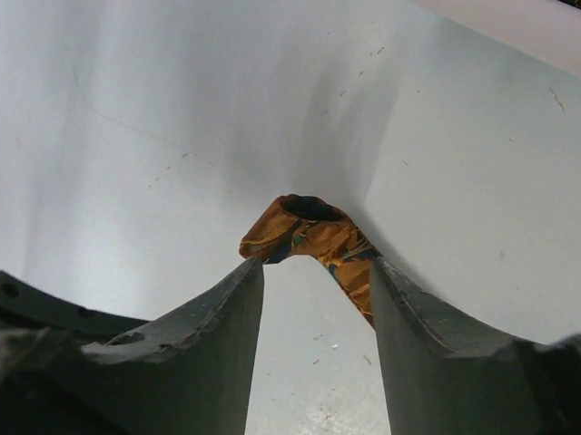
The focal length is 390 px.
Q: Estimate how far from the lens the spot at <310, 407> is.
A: 27.5 centimeters
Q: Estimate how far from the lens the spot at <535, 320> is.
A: 19.9 centimeters
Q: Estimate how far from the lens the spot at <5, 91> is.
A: 38.7 centimeters
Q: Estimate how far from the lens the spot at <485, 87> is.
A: 19.5 centimeters
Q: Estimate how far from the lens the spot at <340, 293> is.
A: 25.1 centimeters
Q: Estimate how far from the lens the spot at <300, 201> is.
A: 21.0 centimeters
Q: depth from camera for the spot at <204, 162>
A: 28.8 centimeters
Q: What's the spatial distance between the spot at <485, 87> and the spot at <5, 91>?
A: 42.1 centimeters
